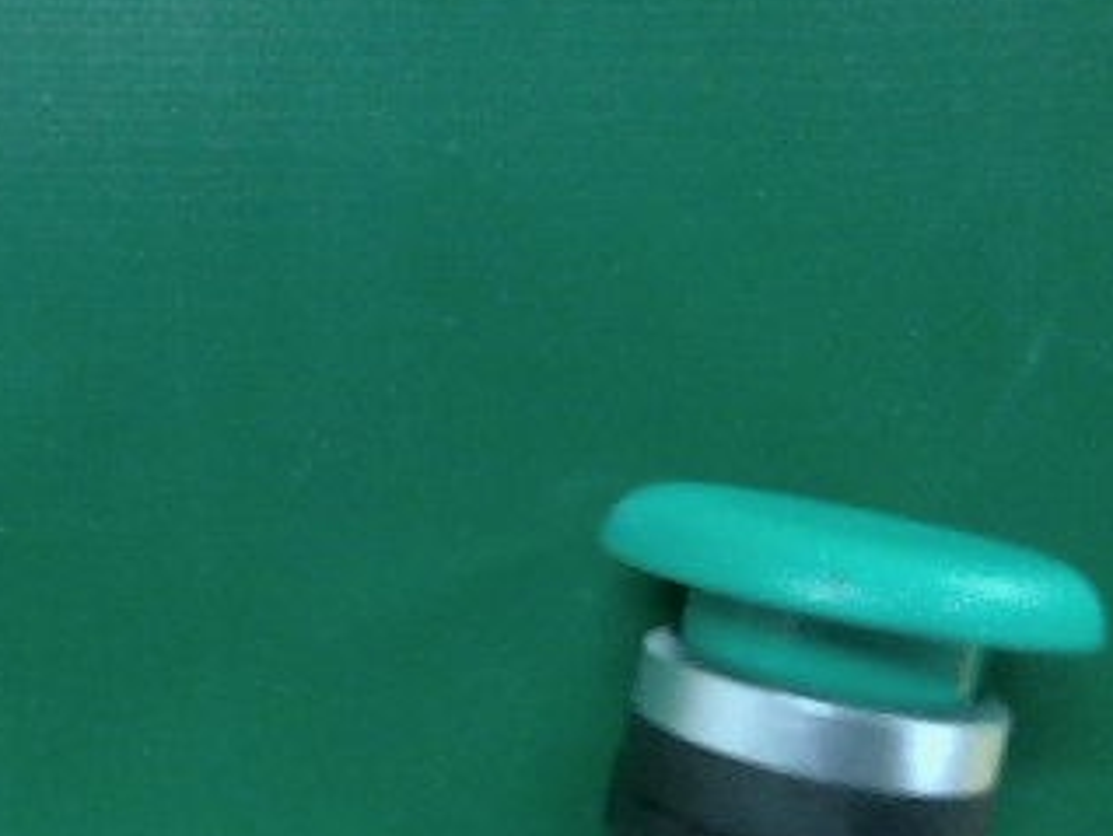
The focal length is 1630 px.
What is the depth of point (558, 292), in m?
0.142
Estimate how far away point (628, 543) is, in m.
0.141
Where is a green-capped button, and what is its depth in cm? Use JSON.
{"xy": [831, 603], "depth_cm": 12.5}
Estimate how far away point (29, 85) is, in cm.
13.7
